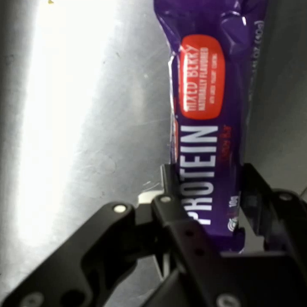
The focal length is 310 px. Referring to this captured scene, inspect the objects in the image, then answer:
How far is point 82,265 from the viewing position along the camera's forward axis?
92mm

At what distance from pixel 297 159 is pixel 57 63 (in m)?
0.153

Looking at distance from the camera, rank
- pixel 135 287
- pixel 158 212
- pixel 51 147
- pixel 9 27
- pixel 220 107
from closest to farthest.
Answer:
1. pixel 158 212
2. pixel 220 107
3. pixel 9 27
4. pixel 51 147
5. pixel 135 287

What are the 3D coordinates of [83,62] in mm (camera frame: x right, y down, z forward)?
(-39, -50, 172)

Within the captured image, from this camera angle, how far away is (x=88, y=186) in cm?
21.2

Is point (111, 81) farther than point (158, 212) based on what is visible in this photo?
Yes

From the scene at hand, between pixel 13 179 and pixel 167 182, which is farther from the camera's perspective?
pixel 13 179

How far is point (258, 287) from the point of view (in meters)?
0.082

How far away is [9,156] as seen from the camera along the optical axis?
0.658ft

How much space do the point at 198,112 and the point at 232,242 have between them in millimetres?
75

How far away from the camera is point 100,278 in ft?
0.333

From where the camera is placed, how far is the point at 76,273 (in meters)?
0.087

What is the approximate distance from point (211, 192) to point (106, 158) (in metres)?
0.076

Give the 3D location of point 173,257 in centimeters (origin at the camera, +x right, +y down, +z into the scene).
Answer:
(0.6, 3.1, 9.3)

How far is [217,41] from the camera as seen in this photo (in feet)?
0.419

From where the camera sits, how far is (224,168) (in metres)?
0.150

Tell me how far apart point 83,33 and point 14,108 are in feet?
0.205

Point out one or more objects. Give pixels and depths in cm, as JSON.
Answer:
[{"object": "bar", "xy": [203, 128], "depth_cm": 14.3}]
